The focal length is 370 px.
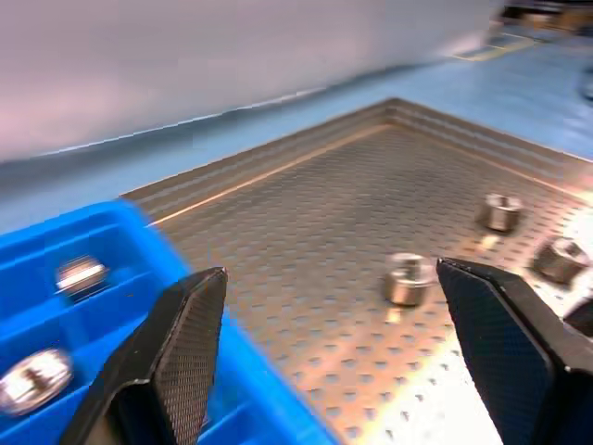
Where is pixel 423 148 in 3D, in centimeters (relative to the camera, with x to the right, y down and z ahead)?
(18.6, -11.1, 53.2)

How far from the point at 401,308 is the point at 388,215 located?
0.13m

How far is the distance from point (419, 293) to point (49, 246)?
281 millimetres

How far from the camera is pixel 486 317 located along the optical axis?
0.263 ft

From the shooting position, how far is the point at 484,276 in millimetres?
84

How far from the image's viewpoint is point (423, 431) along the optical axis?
22.0 centimetres

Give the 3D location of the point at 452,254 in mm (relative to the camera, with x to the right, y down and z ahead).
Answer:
(150, 29, 351)

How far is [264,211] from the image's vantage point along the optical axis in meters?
0.40

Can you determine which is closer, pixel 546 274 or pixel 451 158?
pixel 546 274

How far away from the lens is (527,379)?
0.07 m

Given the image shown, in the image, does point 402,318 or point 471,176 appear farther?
point 471,176

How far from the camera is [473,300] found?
0.09 meters

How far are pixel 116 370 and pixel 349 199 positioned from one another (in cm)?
38.0

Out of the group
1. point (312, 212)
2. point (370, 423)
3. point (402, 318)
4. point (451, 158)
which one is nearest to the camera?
point (370, 423)

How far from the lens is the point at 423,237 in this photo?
37.3cm

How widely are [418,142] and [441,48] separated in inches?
15.16

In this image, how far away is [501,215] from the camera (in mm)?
377

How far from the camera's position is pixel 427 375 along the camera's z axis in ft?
0.82

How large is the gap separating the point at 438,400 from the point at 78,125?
530 mm

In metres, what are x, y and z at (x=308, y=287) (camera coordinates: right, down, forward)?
(0.010, 0.055, 0.315)

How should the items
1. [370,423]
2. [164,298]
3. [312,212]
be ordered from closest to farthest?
[164,298]
[370,423]
[312,212]

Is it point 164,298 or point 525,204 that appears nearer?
point 164,298

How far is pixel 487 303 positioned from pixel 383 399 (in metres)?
0.18
